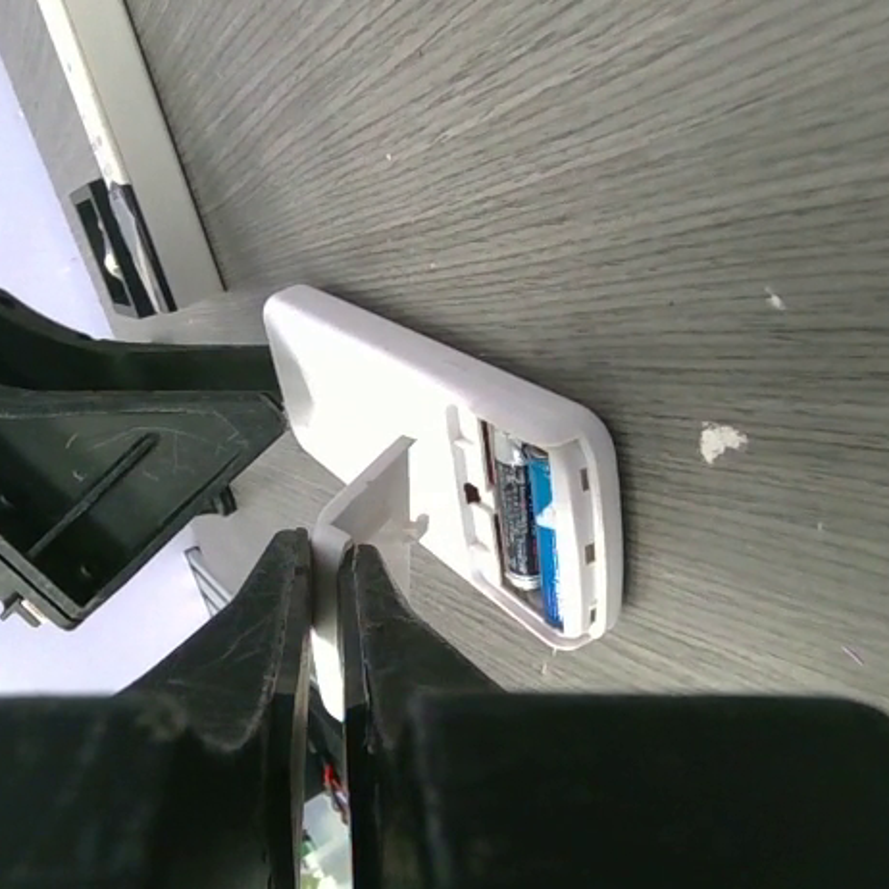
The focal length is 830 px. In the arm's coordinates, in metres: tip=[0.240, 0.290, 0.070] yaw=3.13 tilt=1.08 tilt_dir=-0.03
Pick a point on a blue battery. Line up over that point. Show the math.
Blue battery: at (535, 453)
Where the gripper would land: (514, 477)
Gap right in the image ≈ 0.004 m
Gap up in the image ≈ 0.010 m
Image right, in the arm's axes = (cos(yaw), sin(yaw)) = (cos(3.13), sin(3.13)) = (-1.000, 0.012)
Image up, in the arm's axes = (-sin(yaw), cos(yaw)) = (-0.012, -1.000)
Move = gap right * image right + gap up * image up = 0.004 * (-1.000, 0.012) + 0.010 * (-0.012, -1.000) = (-0.004, -0.010) m
Target = tip + move = (0.240, 0.290) + (-0.004, -0.010) = (0.236, 0.280) m
Distance to move = sqrt((-0.004)^2 + (-0.010)^2) = 0.011 m
Lined up already (within 0.02 m)? 0.011 < 0.02, so yes
